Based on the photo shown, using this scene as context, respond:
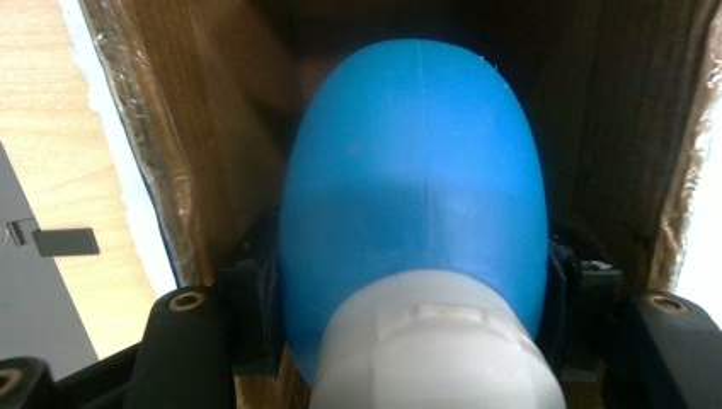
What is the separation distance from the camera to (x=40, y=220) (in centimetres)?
26.6

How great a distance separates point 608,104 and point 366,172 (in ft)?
0.20

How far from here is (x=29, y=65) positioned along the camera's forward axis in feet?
0.74

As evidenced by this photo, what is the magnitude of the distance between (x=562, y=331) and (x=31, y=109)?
313 mm

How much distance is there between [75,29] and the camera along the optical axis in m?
0.22

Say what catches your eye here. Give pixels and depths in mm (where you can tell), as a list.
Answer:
- white cap (435, 350)
- rounded blue bottle (416, 171): 72 mm

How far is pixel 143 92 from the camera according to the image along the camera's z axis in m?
0.06

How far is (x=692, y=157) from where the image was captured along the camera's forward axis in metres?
0.07

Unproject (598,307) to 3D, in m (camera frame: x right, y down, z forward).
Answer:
(0.049, 0.021, 0.076)

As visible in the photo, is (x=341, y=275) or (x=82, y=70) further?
(x=82, y=70)

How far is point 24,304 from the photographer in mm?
312

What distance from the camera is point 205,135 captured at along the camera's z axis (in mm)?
85

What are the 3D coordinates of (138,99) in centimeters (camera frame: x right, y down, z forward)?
(-3.8, -1.8, 6.3)

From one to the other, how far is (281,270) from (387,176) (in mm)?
33

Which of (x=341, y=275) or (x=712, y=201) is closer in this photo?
(x=341, y=275)

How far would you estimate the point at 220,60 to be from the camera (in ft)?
0.32

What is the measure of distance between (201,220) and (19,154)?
0.28m

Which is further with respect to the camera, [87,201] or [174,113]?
[87,201]
